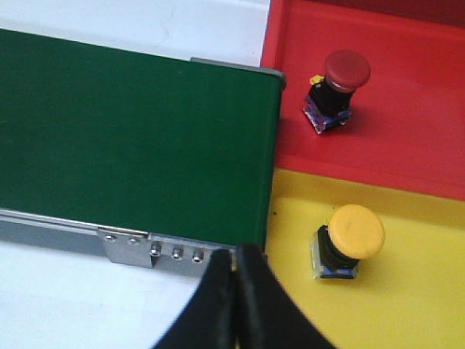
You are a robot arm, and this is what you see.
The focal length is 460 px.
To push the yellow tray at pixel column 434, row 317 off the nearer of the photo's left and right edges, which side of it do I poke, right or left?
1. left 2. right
1
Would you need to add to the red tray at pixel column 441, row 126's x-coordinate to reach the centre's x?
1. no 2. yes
1
